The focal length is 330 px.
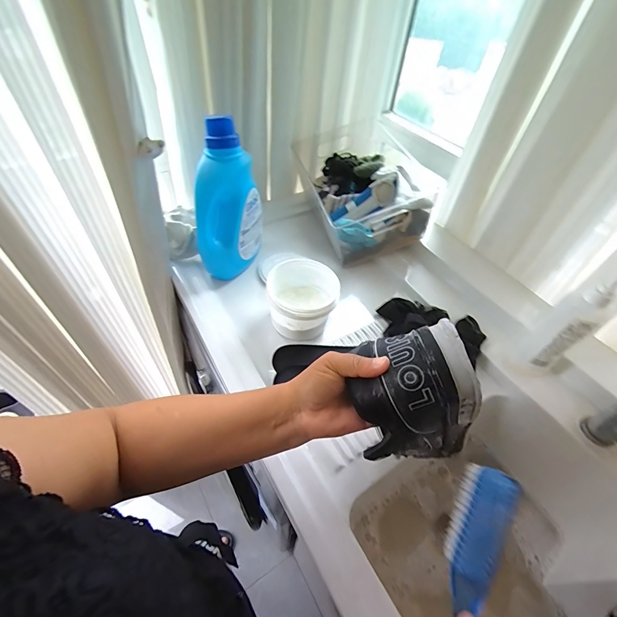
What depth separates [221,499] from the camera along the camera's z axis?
44.92 inches

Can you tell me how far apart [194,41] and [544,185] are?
0.644 metres

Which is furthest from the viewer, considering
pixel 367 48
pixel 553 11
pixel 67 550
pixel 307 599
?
pixel 307 599

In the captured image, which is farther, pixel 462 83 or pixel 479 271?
pixel 462 83

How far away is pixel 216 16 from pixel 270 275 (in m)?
0.421

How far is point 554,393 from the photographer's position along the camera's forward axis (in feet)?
1.856

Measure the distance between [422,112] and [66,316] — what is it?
1166mm

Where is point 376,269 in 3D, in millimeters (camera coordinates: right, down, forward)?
(163, -94, 793)

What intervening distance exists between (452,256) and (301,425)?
0.658 metres

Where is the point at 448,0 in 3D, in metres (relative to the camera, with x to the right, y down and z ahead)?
(0.378, -0.830, 0.885)

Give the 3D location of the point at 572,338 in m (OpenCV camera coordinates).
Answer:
(0.404, 0.046, 0.502)

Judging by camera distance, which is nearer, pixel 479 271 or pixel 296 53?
pixel 296 53

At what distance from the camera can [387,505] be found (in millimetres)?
570

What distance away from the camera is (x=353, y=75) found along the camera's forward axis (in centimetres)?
75.3

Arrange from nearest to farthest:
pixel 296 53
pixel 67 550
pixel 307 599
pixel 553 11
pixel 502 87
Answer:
1. pixel 67 550
2. pixel 553 11
3. pixel 502 87
4. pixel 296 53
5. pixel 307 599

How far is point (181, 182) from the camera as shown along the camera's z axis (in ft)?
2.806

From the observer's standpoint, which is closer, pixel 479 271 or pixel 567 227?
pixel 567 227

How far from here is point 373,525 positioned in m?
0.549

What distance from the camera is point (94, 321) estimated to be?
708mm

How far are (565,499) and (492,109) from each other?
0.677 m

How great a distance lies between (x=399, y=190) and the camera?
680 mm

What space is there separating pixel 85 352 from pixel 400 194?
0.750 m

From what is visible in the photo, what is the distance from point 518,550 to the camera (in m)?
0.539
